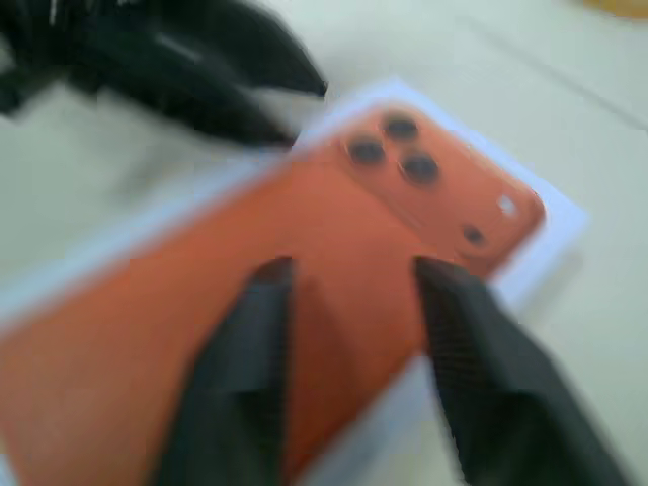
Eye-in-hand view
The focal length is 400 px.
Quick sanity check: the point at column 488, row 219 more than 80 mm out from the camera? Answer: yes
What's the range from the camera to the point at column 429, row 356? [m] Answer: approximately 0.087 m
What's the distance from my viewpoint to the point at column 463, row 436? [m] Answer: approximately 0.071 m
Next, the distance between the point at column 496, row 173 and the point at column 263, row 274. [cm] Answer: approximately 11.6 cm
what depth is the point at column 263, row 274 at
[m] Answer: approximately 0.085 m
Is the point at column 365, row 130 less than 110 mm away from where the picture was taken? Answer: no
